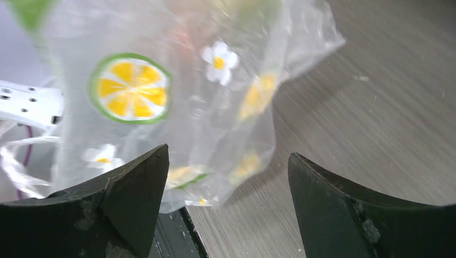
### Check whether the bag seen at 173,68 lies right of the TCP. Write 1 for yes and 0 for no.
0

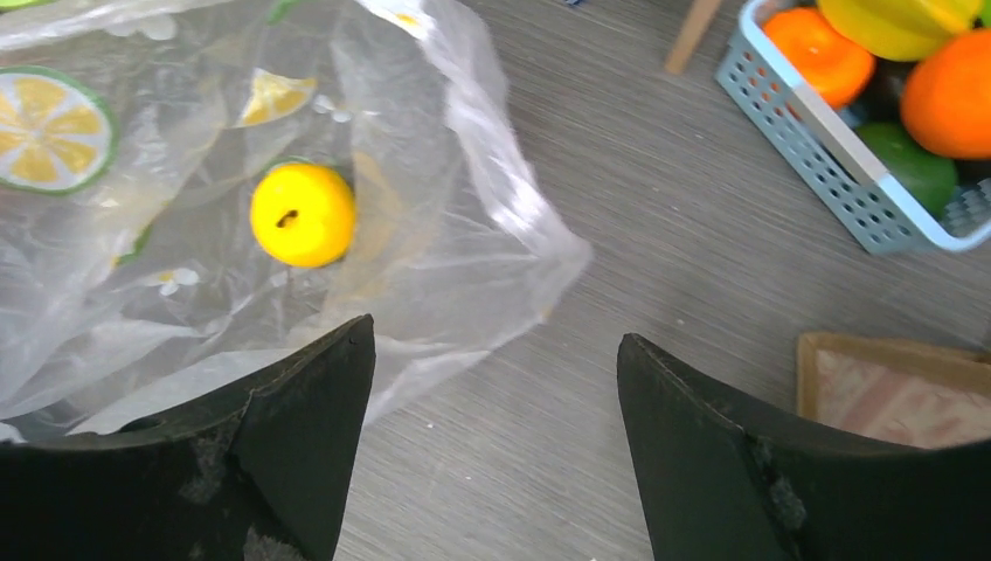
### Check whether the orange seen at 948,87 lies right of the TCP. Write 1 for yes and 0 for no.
1

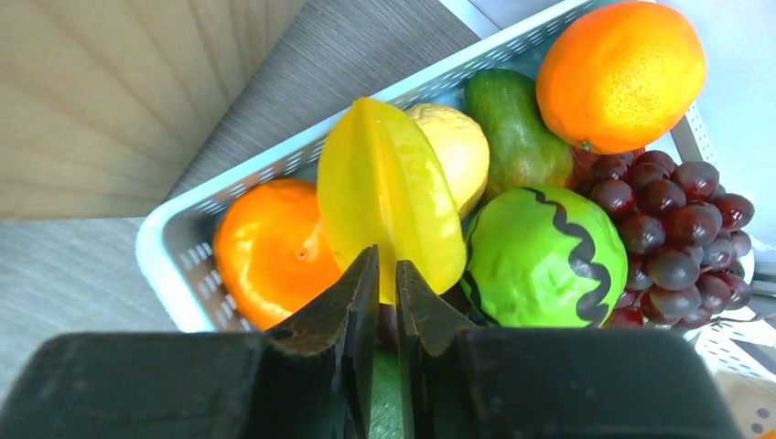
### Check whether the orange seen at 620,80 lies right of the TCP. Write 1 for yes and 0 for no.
1

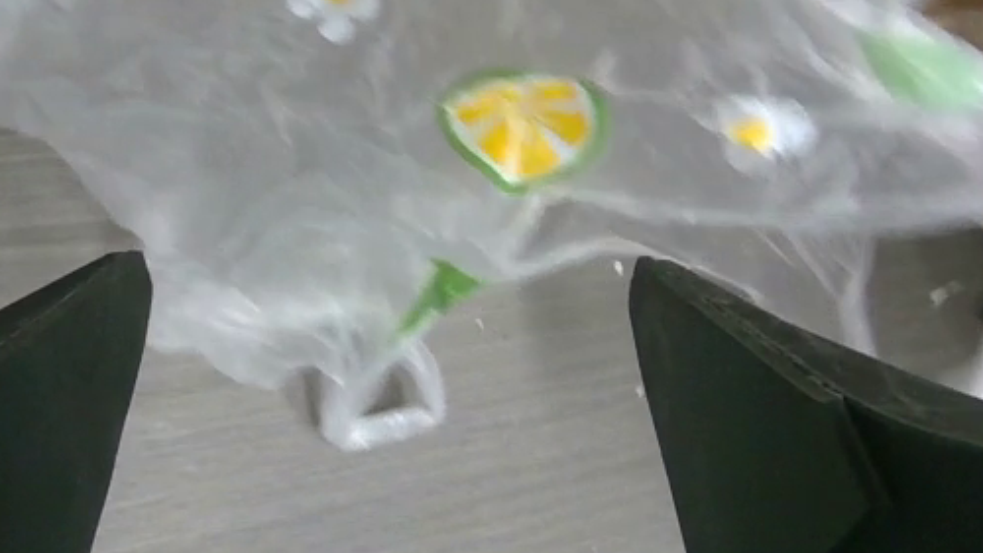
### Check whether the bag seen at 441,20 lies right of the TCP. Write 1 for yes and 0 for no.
1

